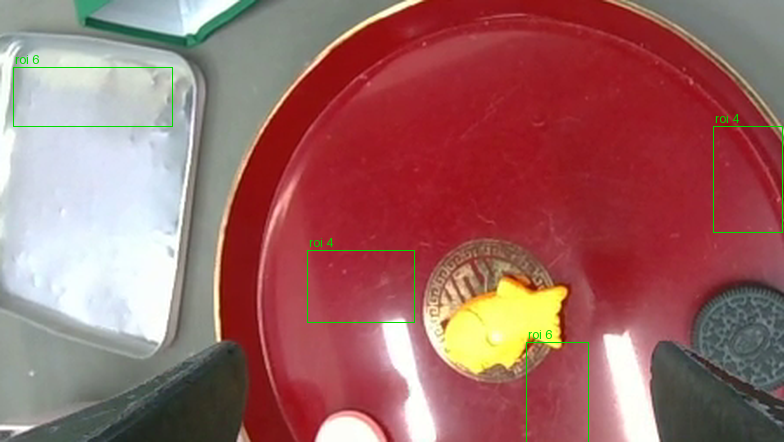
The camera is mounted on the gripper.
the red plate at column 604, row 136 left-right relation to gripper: right
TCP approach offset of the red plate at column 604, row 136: 16.2 cm
